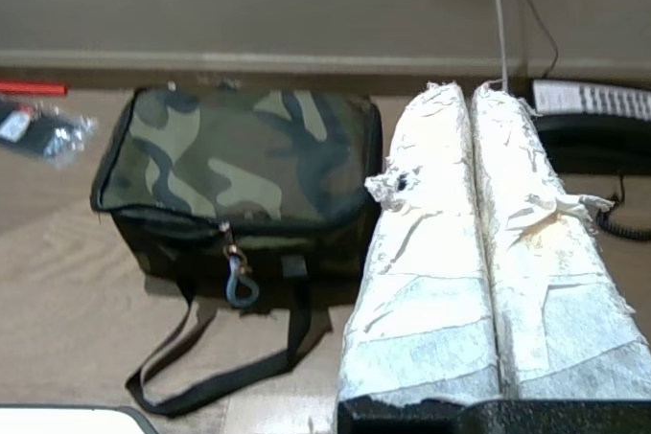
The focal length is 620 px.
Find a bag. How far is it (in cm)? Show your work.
Location: (230, 192)
Edge pixels: (229, 393), (238, 89)
Size in the image = √((238 - 229)² + (393 - 89)²) = 304 px
True size ≈ 36.9 cm
Depth = focal length × true size / size in the image = 620 × 36.9 / 304 = 75.3 cm
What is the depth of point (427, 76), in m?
1.021
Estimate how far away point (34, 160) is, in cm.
96.6
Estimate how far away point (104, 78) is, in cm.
104.6
